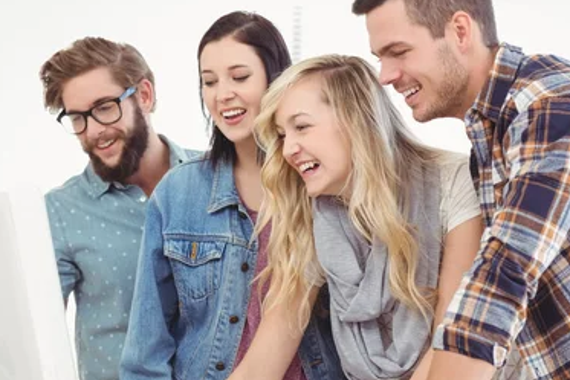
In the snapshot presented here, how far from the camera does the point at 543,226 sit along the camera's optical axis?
50.8 inches

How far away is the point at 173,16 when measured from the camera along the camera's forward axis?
462 centimetres

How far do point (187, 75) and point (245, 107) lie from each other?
2591 millimetres

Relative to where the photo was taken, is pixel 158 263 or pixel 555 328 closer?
pixel 555 328

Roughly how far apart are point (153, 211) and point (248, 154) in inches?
8.5

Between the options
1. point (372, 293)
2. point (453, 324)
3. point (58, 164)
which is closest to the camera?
point (453, 324)

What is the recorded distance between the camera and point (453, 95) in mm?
1695

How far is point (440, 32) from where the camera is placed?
171cm

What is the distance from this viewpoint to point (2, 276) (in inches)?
51.1

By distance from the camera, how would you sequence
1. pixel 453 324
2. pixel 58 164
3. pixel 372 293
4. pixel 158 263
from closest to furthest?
pixel 453 324 → pixel 372 293 → pixel 158 263 → pixel 58 164

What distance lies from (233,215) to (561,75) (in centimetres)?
81

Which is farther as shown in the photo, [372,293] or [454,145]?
[454,145]

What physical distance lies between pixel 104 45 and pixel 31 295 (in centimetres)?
136

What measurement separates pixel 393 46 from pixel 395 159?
7.9 inches

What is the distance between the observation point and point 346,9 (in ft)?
15.7

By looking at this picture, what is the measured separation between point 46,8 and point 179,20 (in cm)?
55

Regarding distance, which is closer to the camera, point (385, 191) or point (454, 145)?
point (385, 191)

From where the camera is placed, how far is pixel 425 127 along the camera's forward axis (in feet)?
15.3

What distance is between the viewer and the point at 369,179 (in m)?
1.76

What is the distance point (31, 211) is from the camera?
1310 mm

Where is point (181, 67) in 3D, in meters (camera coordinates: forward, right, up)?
(4.58, -0.45, 0.53)

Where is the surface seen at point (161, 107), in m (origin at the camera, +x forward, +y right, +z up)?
(4.54, -0.53, 0.35)

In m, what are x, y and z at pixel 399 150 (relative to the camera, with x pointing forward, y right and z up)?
(1.85, 0.20, 0.07)
